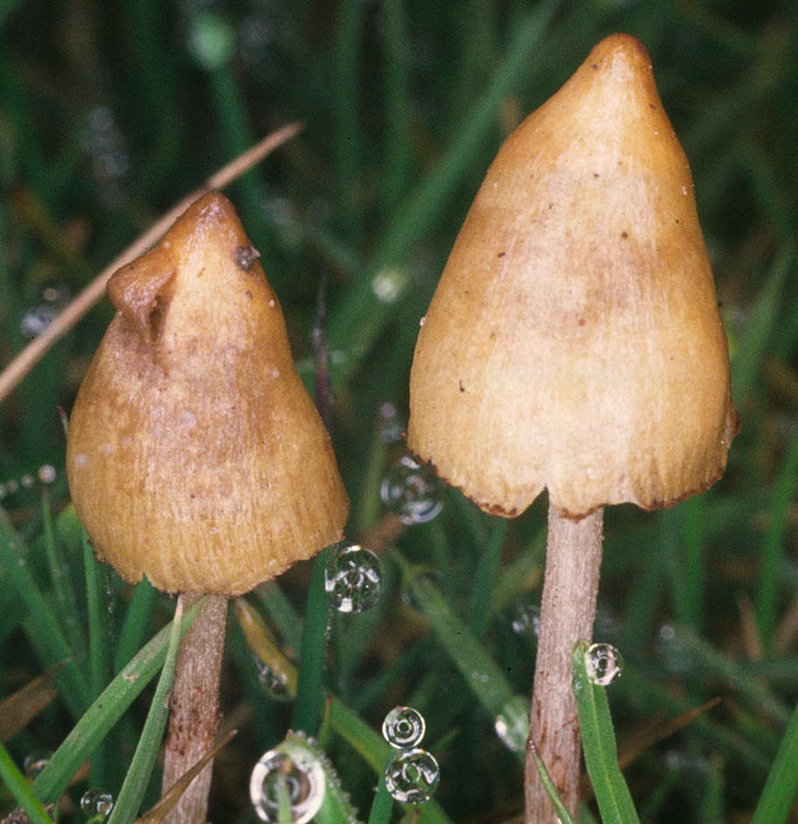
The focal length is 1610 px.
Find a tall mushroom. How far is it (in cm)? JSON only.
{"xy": [574, 353], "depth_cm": 5.5}
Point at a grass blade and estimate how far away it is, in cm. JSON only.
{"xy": [95, 648], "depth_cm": 6.4}
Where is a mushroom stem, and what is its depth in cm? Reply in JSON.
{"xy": [556, 658], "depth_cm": 6.2}
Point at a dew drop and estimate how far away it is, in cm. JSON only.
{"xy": [293, 784], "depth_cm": 5.7}
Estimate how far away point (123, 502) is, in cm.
5.6
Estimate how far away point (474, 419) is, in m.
0.056
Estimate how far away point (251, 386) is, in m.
0.057
